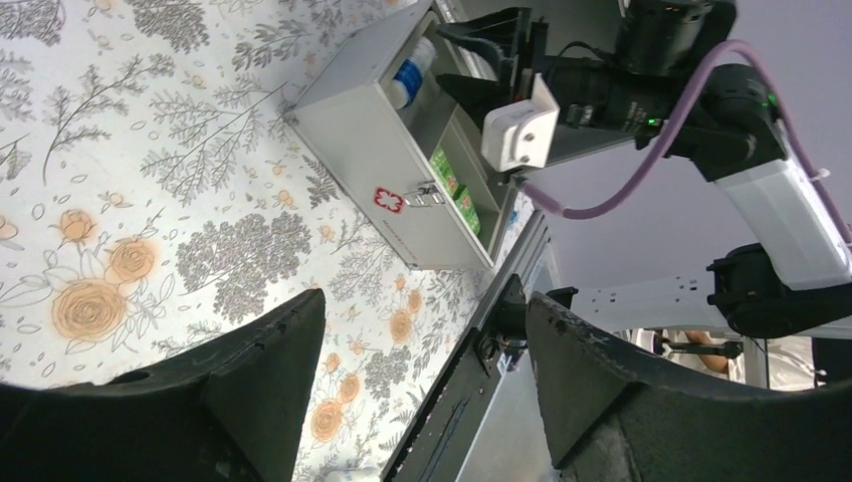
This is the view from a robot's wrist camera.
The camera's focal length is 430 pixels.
> Along the line the hand is pointing, how far ahead of the fingertips does the white bottle near x=406, y=82 lie? [cm]
28.6 centimeters
> State the lateral offset of the white bottle near x=406, y=82 with respect to the gripper tips. [cm]
Left: 1.8 centimeters
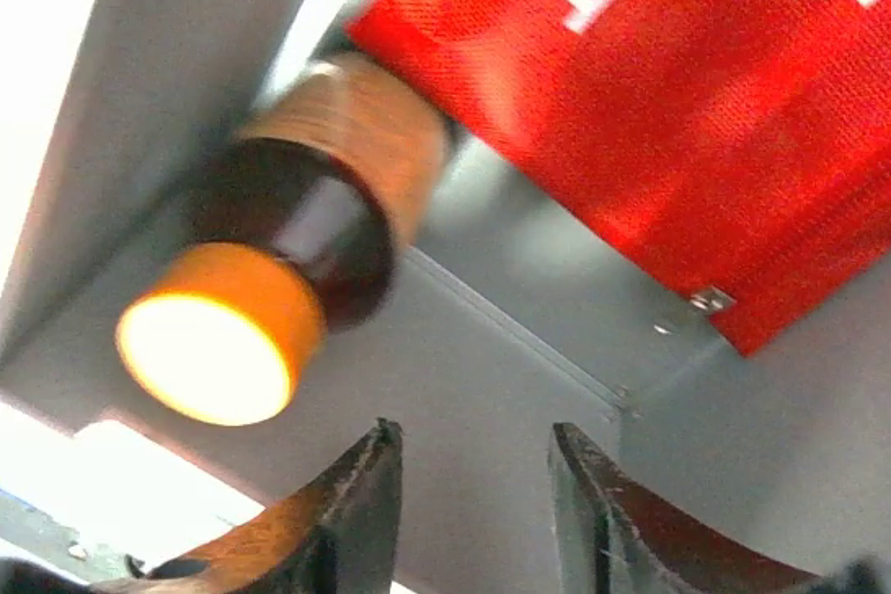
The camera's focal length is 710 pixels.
> Along the line the hand is pointing, how far ahead of the fingertips does the brown bottle lie? [cm]
2.5 centimeters
> State the lateral offset of the brown bottle with respect to the gripper tips. [cm]
Left: 3.0 centimeters
